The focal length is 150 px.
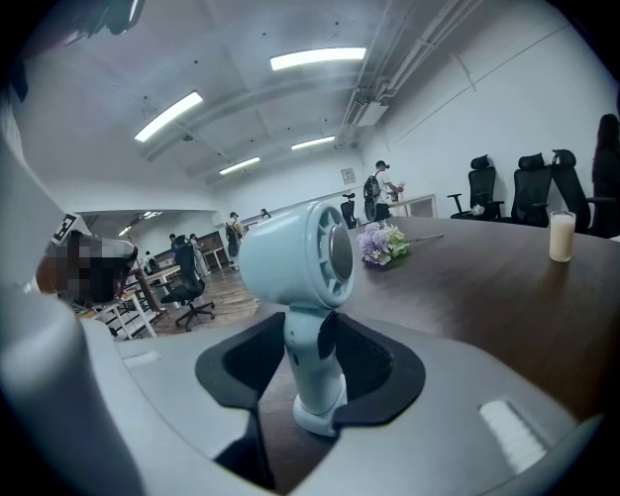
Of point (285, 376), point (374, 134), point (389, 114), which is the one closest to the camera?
point (285, 376)

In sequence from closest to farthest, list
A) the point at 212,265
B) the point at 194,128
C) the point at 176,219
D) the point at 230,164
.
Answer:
the point at 194,128, the point at 230,164, the point at 176,219, the point at 212,265

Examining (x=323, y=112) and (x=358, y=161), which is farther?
(x=358, y=161)

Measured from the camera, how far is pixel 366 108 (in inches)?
92.74

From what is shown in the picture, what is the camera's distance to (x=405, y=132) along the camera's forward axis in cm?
239.3

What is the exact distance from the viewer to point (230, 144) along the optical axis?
333.9cm

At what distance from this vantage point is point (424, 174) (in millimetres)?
2416

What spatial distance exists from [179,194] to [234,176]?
2155mm

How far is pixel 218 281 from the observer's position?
3574mm

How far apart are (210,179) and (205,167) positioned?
3.200 ft

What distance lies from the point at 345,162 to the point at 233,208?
14.827ft

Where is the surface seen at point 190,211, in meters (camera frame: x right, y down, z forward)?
(-3.863, -1.144, 4.021)

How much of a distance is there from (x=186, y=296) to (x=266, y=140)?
169.06 inches

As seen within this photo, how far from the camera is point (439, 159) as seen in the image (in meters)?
1.91

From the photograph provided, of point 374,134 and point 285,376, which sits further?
point 374,134

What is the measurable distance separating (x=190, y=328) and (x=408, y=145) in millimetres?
5132

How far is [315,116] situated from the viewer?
10.293ft

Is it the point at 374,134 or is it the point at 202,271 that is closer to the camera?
the point at 374,134

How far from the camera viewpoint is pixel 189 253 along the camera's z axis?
1.70 meters

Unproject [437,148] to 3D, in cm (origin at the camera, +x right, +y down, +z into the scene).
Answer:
(225.2, -174.1, 183.0)

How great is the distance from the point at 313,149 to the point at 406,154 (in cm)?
317.0

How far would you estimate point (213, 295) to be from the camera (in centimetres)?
267.2

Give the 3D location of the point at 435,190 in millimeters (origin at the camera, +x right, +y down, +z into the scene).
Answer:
(2434, -1090, 2277)
